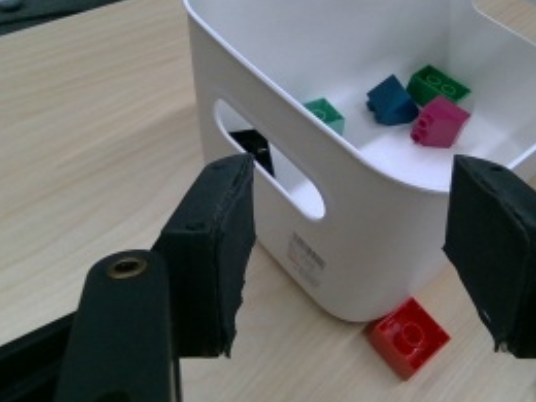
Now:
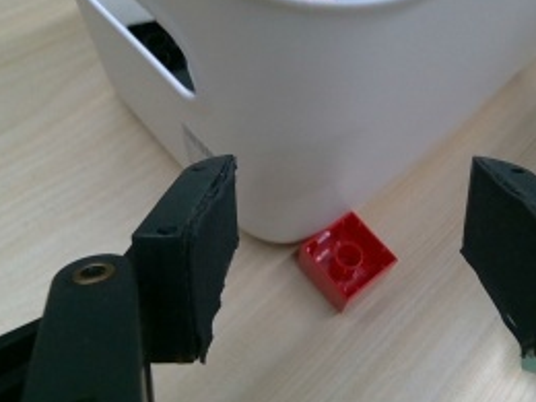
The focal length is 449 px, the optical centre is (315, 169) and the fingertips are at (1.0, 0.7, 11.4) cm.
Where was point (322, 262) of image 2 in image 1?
[389, 338]
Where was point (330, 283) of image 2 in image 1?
[395, 355]
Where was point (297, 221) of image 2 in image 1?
[370, 305]
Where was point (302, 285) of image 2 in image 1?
[372, 357]
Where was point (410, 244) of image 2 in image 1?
[455, 322]
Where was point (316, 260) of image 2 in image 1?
[384, 337]
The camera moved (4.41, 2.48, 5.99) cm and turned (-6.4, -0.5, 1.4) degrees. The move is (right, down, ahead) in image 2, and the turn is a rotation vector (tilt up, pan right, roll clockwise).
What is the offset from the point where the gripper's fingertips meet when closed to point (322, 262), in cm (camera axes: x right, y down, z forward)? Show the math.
Match in image 1: (389, 338)
Lens distortion: small
With the camera's turn undone = (389, 338) rotated by (6.4, 0.5, -1.4) degrees = (394, 281)
Disparity in x = 394 - 322 = 72 px
Pixels from centre = 394 - 315 = 79 px
Depth = (focal length * move right - pixels from centre * move ahead) / disparity = (449 * 4.41 - 79 * 5.99) / 72 = (1980.09 - 473.21) / 72 = 1506.88 / 72 = 20.9 cm
Right of the camera = (x - centre x) * depth / focal length = (322 - 315) * 20.9 / 449 = 0.3 cm
Down from the camera = (y - centre y) * depth / focal length = (262 - 169) * 20.9 / 449 = 4.3 cm
Offset = (right, down, depth) - fingertips = (0.3, 4.3, 20.9) - (1.0, 0.7, 11.4) = (-0.7, 3.6, 9.5) cm
Between the fingers? no
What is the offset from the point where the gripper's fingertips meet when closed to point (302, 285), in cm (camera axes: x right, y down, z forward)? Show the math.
Match in image 1: (372, 357)
Lens distortion: small
With the camera's turn undone = (372, 357) rotated by (6.4, 0.5, -1.4) degrees = (378, 299)
Disparity in x = 378 - 302 = 76 px
Pixels from centre = 378 - 315 = 63 px
Depth = (focal length * move right - pixels from centre * move ahead) / disparity = (449 * 4.41 - 63 * 5.99) / 76 = (1980.09 - 377.37) / 76 = 1602.72 / 76 = 21.1 cm
Right of the camera = (x - centre x) * depth / focal length = (302 - 315) * 21.1 / 449 = -0.6 cm
Down from the camera = (y - centre y) * depth / focal length = (285 - 169) * 21.1 / 449 = 5.5 cm
Offset = (right, down, depth) - fingertips = (-0.6, 5.5, 21.1) - (1.0, 0.7, 11.4) = (-1.6, 4.8, 9.7) cm
Between the fingers? no
